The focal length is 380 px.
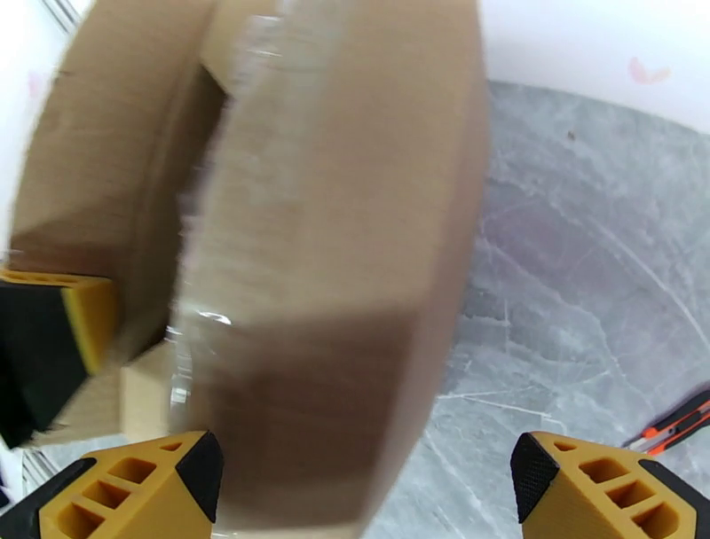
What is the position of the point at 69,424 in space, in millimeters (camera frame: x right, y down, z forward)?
(-132, 69, 113)

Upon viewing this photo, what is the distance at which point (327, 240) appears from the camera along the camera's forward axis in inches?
3.57

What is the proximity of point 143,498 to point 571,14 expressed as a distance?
51.2 cm

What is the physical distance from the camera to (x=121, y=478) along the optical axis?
61 mm

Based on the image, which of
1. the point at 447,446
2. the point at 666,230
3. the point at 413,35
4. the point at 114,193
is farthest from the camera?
the point at 666,230

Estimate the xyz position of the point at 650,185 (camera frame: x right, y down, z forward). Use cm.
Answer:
(34.6, -10.1, 33.9)

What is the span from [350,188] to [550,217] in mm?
331

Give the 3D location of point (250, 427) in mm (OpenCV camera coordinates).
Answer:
(-31, 44, 93)

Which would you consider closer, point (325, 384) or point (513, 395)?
point (325, 384)

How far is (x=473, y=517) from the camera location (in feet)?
0.858

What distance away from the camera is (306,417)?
9.5cm

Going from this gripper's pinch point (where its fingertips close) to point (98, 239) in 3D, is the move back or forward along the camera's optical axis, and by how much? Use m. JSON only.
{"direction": "forward", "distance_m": 0.036}

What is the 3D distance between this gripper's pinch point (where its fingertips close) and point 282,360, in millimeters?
35

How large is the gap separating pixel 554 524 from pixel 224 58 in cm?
20.5

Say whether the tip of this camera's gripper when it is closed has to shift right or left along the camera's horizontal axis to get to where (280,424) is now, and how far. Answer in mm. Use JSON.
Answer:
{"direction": "left", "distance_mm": 25}

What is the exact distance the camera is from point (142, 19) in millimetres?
104

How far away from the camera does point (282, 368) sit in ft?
0.304

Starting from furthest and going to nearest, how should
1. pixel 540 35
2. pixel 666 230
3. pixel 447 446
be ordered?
pixel 540 35 > pixel 666 230 > pixel 447 446

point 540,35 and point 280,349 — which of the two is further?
point 540,35

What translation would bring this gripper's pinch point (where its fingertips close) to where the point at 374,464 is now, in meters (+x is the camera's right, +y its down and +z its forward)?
(0.001, 0.008, 0.010)

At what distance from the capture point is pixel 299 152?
0.088 meters

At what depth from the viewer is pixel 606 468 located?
6.5 centimetres

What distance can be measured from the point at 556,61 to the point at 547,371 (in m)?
0.376

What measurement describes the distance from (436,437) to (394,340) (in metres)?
0.246

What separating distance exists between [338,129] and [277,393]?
0.069 m

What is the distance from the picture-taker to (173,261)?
0.165 metres

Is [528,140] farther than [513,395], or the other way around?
[528,140]
